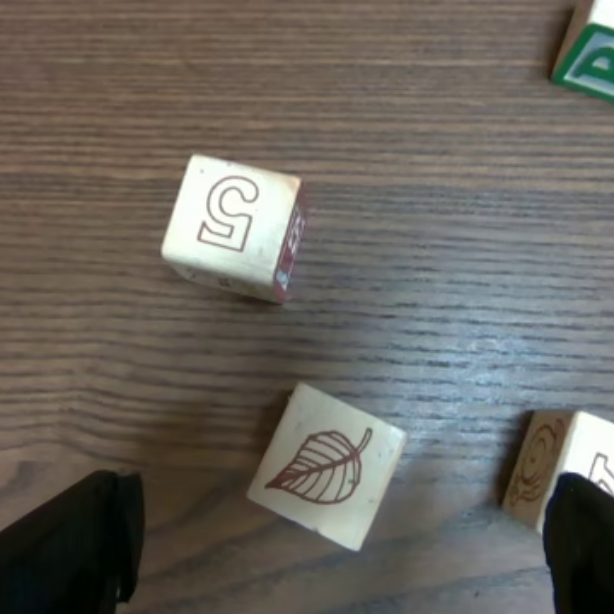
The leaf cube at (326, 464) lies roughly 3.6 cm from the fingertips.
